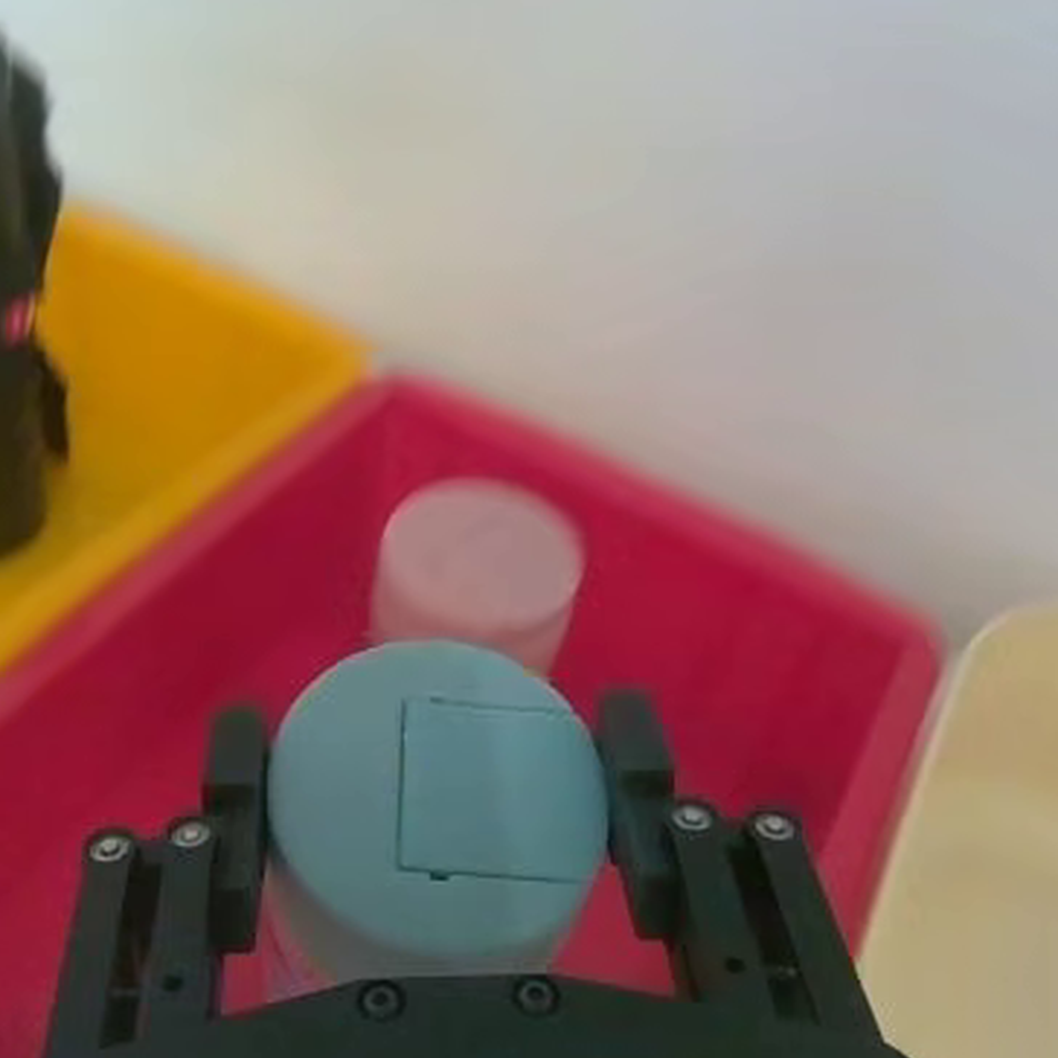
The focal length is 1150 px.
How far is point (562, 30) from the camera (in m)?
0.359
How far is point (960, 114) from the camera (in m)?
0.310
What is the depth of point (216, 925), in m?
0.135
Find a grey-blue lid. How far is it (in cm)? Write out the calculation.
Pixel: (431, 774)
Edges: (271, 816), (602, 799)
Size in the image = sqrt((602 - 271)^2 + (816 - 799)^2) = 331 px
Real size: about 4.5 cm
Distance from the camera = focal length * real size / size in the image = 1150 * 4.5 / 331 = 15.6 cm
